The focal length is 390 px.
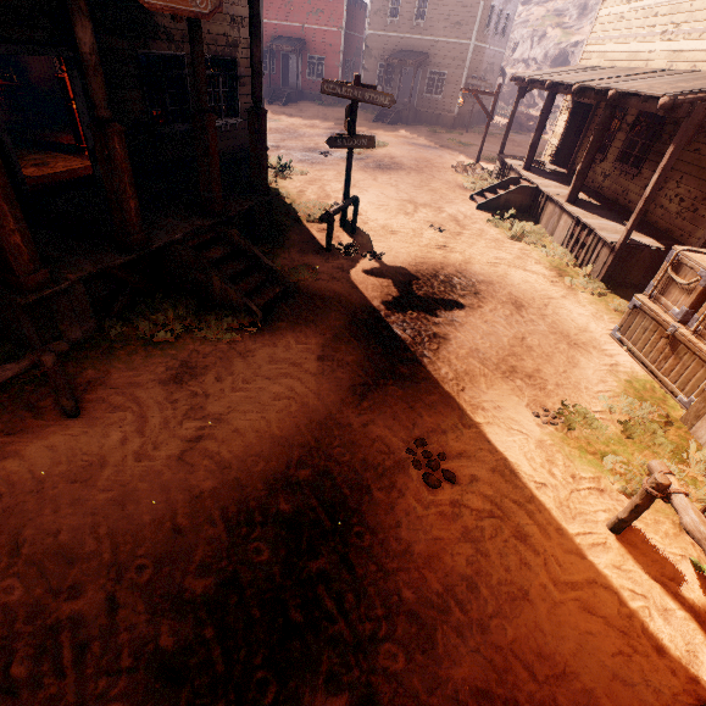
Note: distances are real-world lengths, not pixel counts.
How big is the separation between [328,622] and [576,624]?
7.13 feet

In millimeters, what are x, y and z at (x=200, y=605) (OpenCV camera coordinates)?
(-1272, 2103, 3220)

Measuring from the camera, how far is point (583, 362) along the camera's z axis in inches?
264

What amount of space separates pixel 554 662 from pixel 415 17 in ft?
112

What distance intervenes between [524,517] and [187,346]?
498cm

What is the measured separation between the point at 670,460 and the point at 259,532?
522 centimetres

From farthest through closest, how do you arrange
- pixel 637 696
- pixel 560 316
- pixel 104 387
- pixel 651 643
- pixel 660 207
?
pixel 660 207
pixel 560 316
pixel 104 387
pixel 651 643
pixel 637 696

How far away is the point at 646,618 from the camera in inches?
141

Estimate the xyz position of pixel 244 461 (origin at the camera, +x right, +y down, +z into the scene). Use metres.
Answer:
(-1.23, 1.23, 4.37)

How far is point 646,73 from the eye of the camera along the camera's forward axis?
406 inches

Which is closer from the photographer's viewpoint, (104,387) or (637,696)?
(637,696)

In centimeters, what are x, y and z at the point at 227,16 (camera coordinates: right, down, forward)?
(-318, -850, 977)

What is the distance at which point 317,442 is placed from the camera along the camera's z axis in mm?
4711

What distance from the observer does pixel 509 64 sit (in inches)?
1777

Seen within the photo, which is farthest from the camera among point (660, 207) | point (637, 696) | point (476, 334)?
point (660, 207)

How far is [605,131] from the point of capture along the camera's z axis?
33.2 feet

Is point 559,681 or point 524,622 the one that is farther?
point 524,622

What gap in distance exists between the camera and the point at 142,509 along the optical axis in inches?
149

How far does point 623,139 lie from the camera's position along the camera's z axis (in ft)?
39.0

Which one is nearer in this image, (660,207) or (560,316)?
(560,316)

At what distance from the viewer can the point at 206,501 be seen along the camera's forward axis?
393 centimetres

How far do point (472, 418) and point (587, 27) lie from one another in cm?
5815

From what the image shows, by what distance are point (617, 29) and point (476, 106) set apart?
19.7 meters
